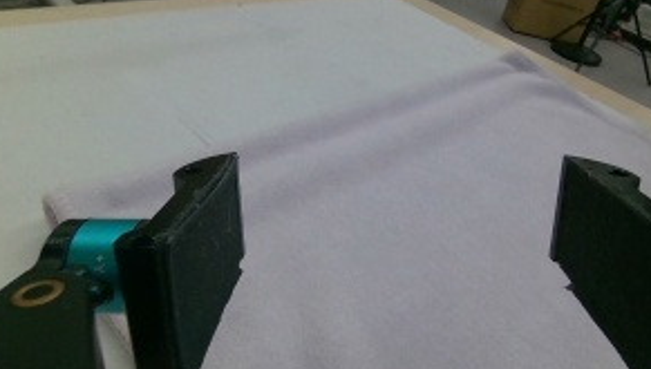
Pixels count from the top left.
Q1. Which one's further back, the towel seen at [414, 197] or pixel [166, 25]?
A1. pixel [166, 25]

